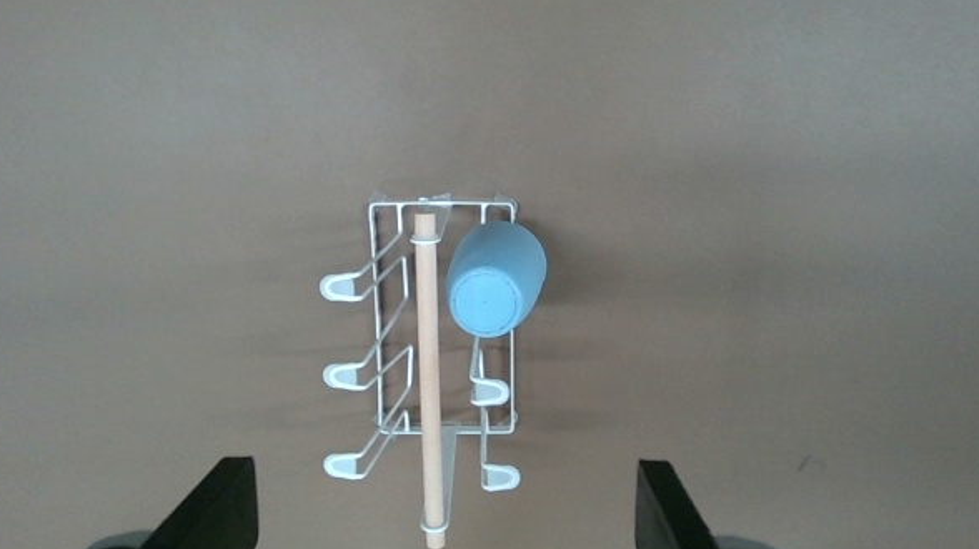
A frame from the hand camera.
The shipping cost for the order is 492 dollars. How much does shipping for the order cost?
Shipping costs 492 dollars.
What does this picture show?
A white wire rack with hooks and a wooden rod down its middle sits on a plain grayish-brown surface, with a blue cup on one side and two dark gripper fingers at the bottom edge.
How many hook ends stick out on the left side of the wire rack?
There are three hook ends on the left side.
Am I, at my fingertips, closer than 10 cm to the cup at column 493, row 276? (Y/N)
N
